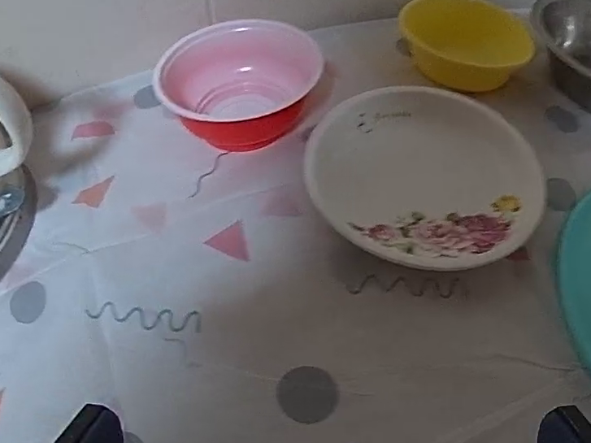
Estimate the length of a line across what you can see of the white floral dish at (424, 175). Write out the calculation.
True size ~ 18.0 cm
Opposite edges: (305, 154), (546, 203)
Apparent size = sqrt((546 - 305)**2 + (203 - 154)**2) = 246 px
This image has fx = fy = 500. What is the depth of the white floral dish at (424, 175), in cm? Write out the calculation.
Distance from the camera = focal length * true size / apparent size = 500 * 18.0 / 246 = 36.6 cm
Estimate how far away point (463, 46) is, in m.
0.462
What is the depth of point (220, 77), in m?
0.406
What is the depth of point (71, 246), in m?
0.340
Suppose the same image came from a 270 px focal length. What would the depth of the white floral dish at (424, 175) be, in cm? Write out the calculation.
Distance from the camera = focal length * true size / apparent size = 270 * 18.0 / 246 = 19.8 cm
